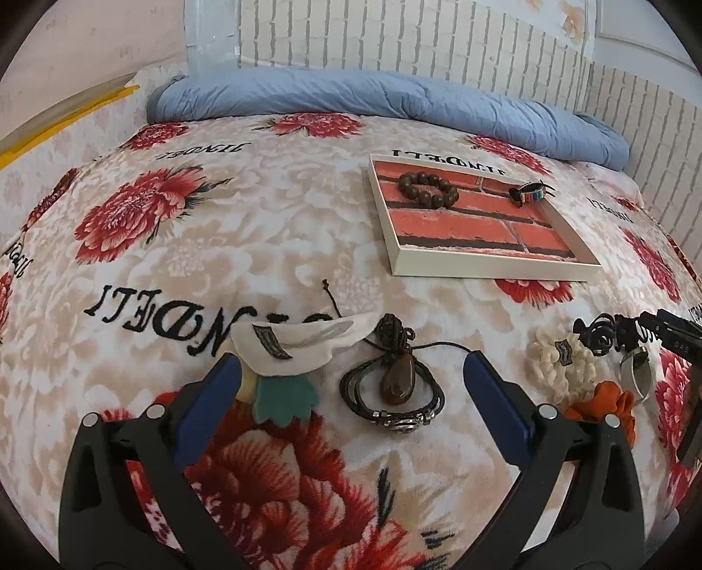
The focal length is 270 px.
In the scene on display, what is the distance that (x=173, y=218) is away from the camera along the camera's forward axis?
0.30 metres

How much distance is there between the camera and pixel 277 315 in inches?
8.68

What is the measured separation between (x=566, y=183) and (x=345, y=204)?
0.72m

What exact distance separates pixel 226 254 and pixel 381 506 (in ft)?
0.88

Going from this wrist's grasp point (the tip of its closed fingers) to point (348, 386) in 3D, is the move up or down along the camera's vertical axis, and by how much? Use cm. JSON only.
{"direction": "down", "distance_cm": 4.0}

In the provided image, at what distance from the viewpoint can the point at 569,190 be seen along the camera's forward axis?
1.780ft

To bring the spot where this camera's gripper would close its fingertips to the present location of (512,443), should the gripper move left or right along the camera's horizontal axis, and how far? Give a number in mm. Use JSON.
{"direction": "right", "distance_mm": 51}

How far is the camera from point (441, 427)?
0.16 meters

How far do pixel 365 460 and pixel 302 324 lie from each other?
0.11m

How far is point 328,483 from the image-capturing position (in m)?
0.13

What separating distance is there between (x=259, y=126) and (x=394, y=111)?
41.9cm

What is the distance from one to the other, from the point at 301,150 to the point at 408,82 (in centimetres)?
54.9

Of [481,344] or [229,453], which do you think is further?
[481,344]

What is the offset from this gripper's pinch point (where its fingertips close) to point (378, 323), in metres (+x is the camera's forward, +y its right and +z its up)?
(0.080, 0.022, 0.000)

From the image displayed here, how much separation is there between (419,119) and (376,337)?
80.5 centimetres

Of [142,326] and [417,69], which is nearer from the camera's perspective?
[142,326]

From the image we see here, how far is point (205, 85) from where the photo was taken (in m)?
0.67

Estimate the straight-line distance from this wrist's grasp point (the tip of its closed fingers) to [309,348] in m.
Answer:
0.06

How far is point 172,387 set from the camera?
0.16 m

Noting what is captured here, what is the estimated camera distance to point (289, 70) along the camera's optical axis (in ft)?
2.40

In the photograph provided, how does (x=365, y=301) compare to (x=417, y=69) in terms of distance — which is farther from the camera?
(x=417, y=69)

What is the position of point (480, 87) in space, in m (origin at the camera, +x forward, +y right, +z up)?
(0.956, 0.626, 0.930)

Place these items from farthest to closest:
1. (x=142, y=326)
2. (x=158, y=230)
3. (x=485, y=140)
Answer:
(x=485, y=140) → (x=158, y=230) → (x=142, y=326)

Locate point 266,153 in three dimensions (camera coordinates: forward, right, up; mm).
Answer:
(471, -166, 245)

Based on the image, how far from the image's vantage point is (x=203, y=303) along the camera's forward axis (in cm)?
22.1

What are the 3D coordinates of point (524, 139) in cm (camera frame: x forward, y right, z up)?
(72.2, 61.6, 49.7)

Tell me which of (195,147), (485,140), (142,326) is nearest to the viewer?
(142,326)
